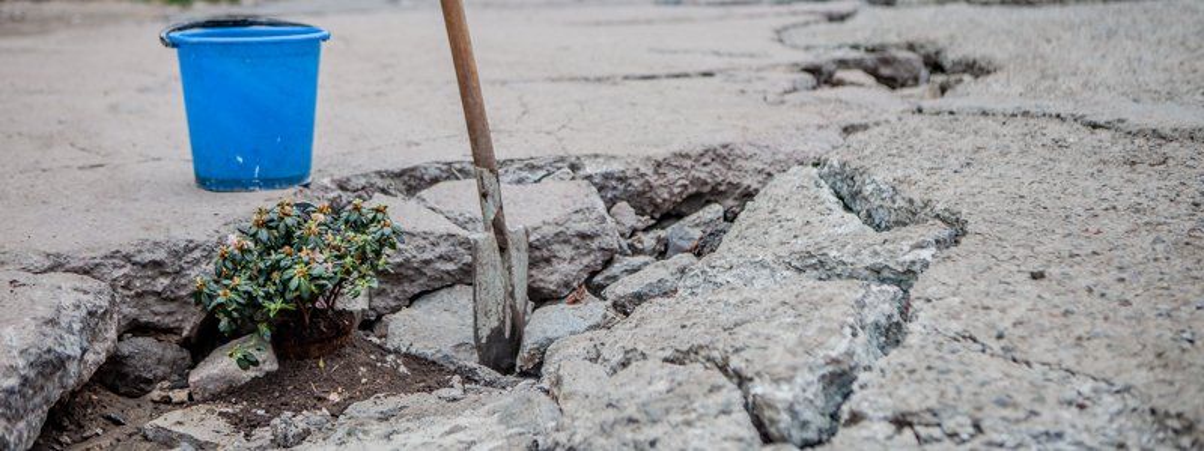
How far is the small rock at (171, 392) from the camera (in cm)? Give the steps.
Edges: (147, 395), (190, 398)
Real size: about 9.1 cm
Apparent size = sqrt((190 - 147)^2 + (398 - 395)^2) = 43 px
Focal length: about 1100 px
Depth = focal length * real size / apparent size = 1100 * 9.1 / 43 = 232.8 cm
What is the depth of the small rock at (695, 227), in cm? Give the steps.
Edges: (665, 248), (724, 217)
Real size: about 17.3 cm
Apparent size = sqrt((724 - 665)^2 + (248 - 217)^2) = 67 px
Depth = focal length * real size / apparent size = 1100 * 17.3 / 67 = 284.0 cm
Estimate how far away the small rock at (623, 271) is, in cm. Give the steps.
Edges: (590, 291), (651, 256)
Real size: about 17.1 cm
Apparent size = sqrt((651 - 590)^2 + (291 - 256)^2) = 70 px
Depth = focal length * real size / apparent size = 1100 * 17.1 / 70 = 268.7 cm
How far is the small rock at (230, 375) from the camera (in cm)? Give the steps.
Edges: (188, 387), (274, 349)
Real size: about 19.6 cm
Apparent size = sqrt((274 - 188)^2 + (387 - 349)^2) = 94 px
Depth = focal length * real size / apparent size = 1100 * 19.6 / 94 = 229.4 cm
